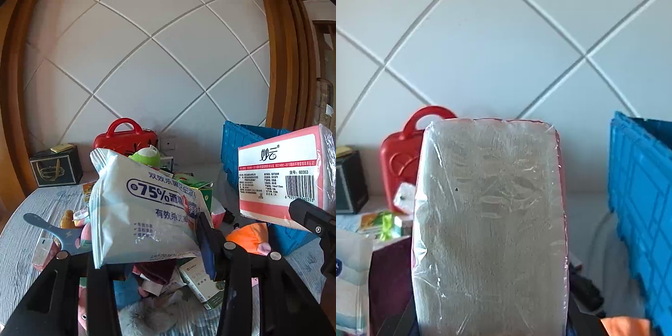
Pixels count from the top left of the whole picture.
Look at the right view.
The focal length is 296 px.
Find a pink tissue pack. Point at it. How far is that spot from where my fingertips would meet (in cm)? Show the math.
Where the fingertips would meet: at (495, 291), depth ≈ 12.9 cm
Pink tissue pack: at (492, 249), depth ≈ 9.4 cm
Ahead = object depth − fingertip depth = 9.4 − 12.9 = -3.5 cm
Right of the fingertips ≈ -0.1 cm
Down from the fingertips ≈ -2.4 cm
Total distance = √(ahead² + right² + down²) = √((-3.5)² + (-0.1)² + (-2.4)²) = 4.2 cm
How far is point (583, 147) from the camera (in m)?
0.86
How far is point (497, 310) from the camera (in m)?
0.09
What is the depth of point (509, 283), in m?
0.09
